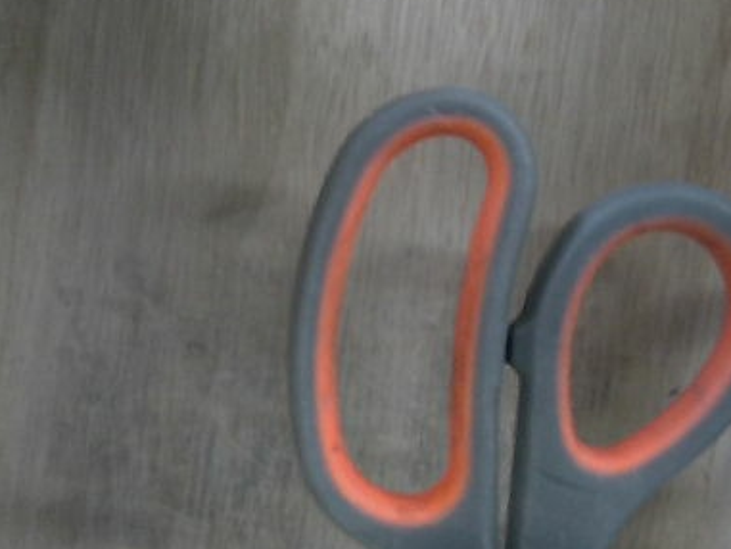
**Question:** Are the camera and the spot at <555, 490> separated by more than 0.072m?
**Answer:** Yes.

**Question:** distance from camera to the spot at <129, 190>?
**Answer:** Approximately 0.192m.

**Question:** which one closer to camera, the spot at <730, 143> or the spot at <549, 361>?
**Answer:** The spot at <549, 361>.

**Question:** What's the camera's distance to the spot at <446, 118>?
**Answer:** Approximately 0.138m.

